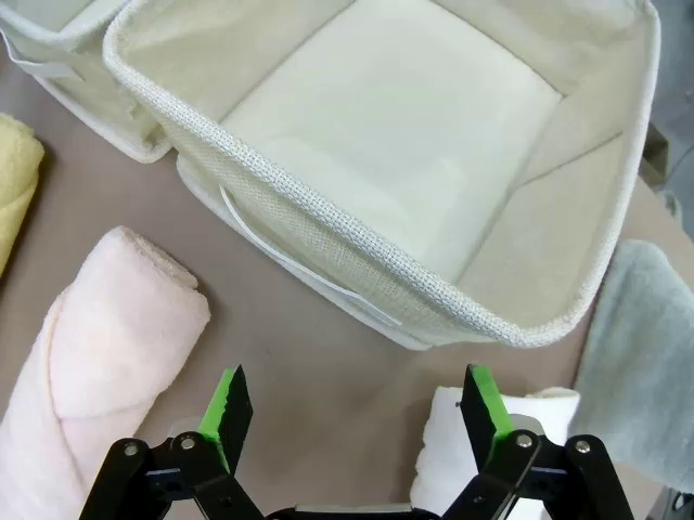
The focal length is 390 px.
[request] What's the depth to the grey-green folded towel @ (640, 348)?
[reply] 21.5 cm
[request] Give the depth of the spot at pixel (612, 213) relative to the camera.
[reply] 12.8 cm
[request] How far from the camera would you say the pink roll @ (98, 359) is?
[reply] 16.4 cm
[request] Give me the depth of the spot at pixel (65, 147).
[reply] 24.5 cm
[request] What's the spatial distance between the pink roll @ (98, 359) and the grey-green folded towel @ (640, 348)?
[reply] 32.8 cm
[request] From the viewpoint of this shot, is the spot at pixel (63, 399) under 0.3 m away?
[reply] yes
